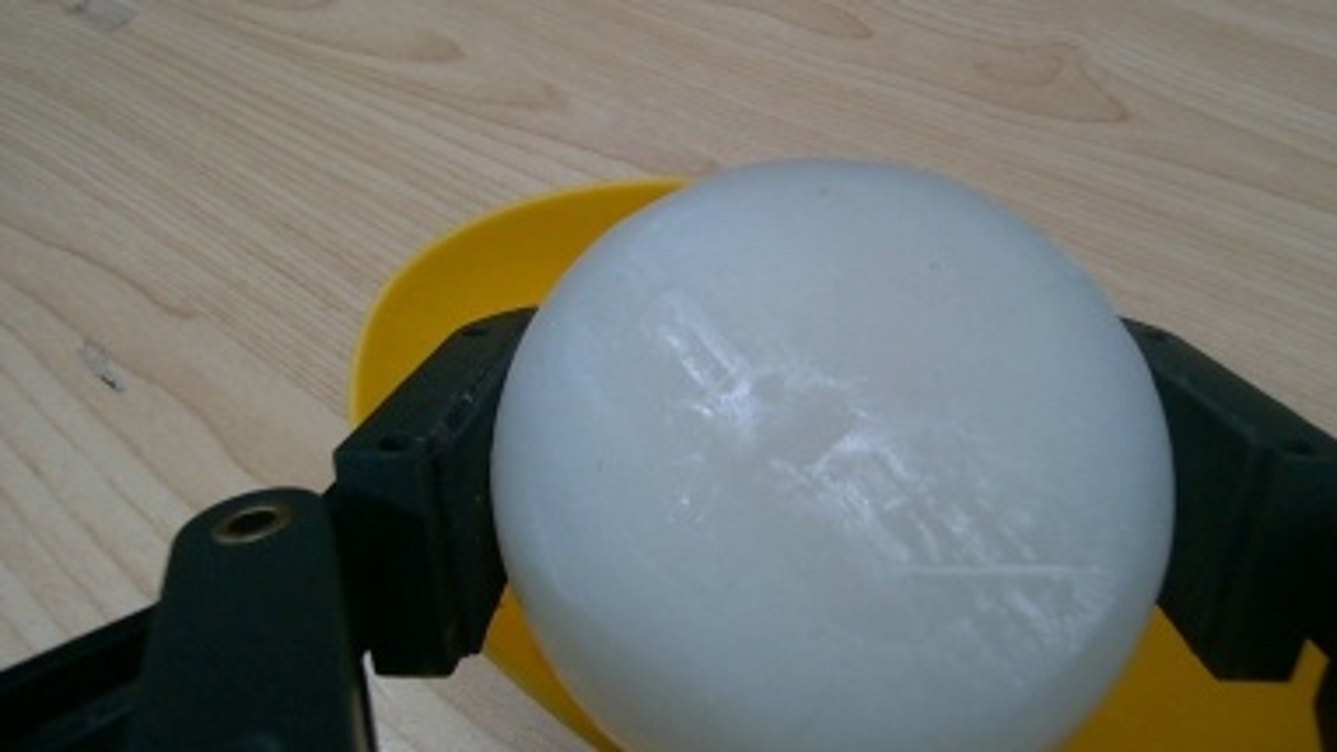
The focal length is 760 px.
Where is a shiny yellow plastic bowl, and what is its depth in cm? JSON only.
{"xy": [488, 271], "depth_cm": 11.3}
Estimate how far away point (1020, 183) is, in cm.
17.7
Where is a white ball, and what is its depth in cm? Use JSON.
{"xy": [831, 445], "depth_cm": 6.4}
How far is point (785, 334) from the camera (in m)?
0.068
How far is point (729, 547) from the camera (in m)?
0.061
